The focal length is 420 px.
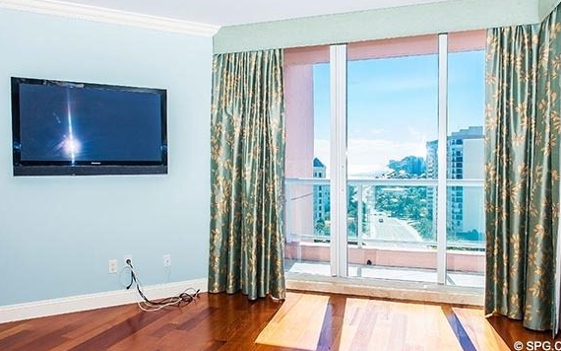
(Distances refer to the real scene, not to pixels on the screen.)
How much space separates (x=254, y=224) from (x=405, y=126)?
1.69m

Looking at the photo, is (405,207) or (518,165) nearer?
(518,165)

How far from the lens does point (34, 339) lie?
292cm

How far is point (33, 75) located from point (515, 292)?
161 inches

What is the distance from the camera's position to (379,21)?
3.57 m

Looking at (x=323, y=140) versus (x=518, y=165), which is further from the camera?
(x=323, y=140)

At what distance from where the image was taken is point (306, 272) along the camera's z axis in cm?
413

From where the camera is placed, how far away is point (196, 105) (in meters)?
3.93

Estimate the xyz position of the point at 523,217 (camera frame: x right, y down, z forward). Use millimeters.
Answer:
(1832, 316, 3147)

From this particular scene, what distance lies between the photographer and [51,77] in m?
3.38

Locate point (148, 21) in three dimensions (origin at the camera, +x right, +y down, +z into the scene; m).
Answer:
(-1.16, -1.34, 3.68)

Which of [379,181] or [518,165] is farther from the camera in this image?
[379,181]

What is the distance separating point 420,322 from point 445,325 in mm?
174

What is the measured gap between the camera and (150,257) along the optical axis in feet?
12.4

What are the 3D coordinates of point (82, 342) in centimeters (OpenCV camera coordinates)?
(-135, 114, 287)

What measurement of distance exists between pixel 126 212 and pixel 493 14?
3408mm

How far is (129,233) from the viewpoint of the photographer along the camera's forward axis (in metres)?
3.68

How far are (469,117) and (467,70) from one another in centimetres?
41

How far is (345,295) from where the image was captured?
383cm

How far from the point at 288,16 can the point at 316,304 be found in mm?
2518

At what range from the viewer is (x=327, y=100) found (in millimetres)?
3971
